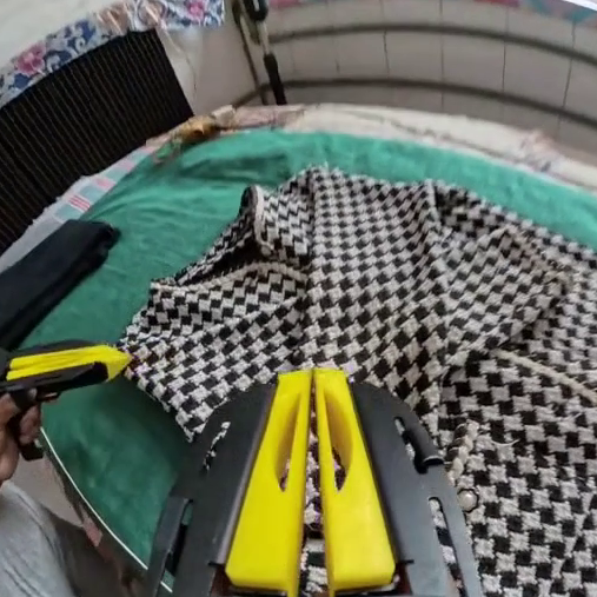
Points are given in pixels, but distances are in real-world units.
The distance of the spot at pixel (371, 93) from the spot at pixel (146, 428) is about 151 centimeters.
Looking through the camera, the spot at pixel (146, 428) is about 35 centimeters away.
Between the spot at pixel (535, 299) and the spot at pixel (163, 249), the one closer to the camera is the spot at pixel (535, 299).
